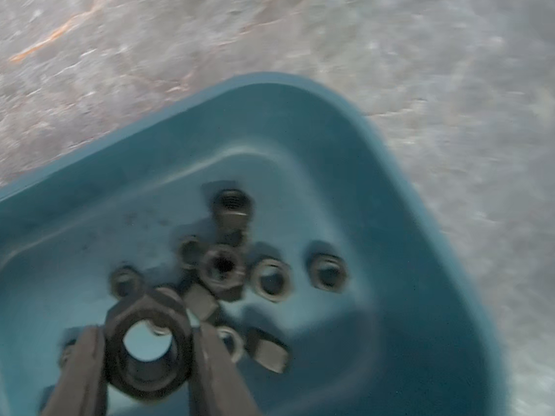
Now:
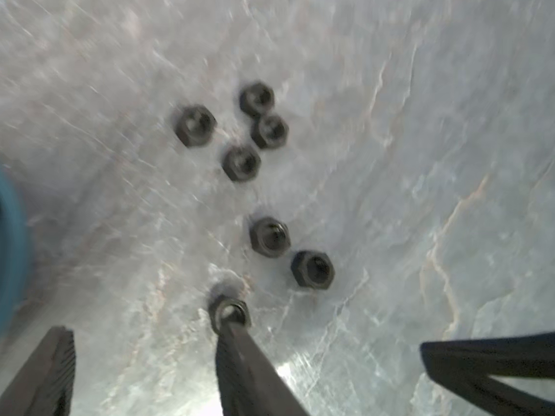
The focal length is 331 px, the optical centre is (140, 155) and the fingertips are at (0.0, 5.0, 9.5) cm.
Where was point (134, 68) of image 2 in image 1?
[541, 167]
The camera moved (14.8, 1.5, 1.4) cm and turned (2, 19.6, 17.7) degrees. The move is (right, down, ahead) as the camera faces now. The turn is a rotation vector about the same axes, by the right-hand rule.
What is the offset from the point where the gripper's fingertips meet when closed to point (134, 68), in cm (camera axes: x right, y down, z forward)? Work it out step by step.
Match in image 1: (541, 167)
Lens distortion: small
Without the rotation = (541, 167) rotated by (-2, -19.6, -17.7) degrees = (329, 98)
Shift in x = 329 - 134 = 195 px
Pixels from centre = 329 - 140 = 189 px
Depth = (focal length * move right - pixels from centre * move ahead) / shift = (331 * 14.8 - 189 * 1.4) / 195 = (4898.8 - 264.6) / 195 = 4634.2 / 195 = 23.8 cm
Right of the camera: about -0.4 cm
Down from the camera: about -5.9 cm
Offset = (right, down, depth) - fingertips = (-0.4, -5.9, 23.8) - (0.0, 5.0, 9.5) = (-0.4, -10.9, 14.3) cm
Between the fingers? no
